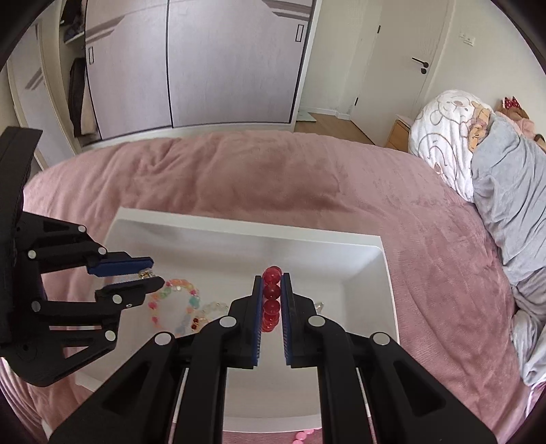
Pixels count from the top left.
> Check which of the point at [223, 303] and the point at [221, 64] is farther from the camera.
The point at [221, 64]
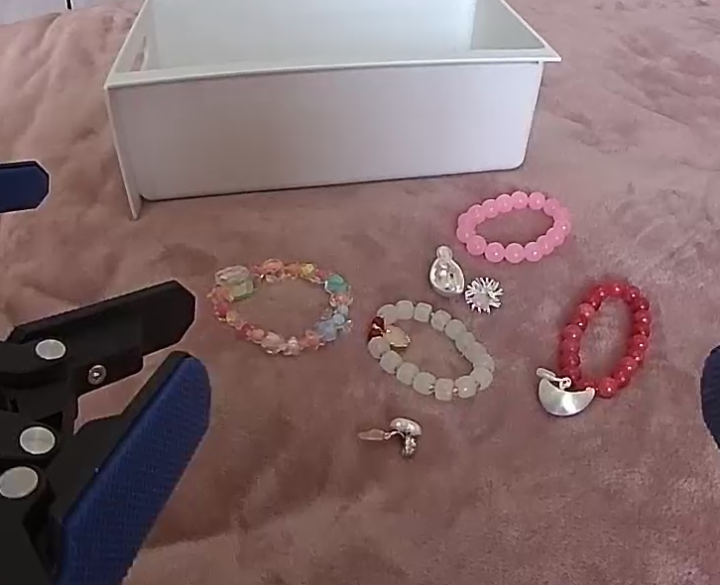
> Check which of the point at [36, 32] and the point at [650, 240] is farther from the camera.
The point at [36, 32]
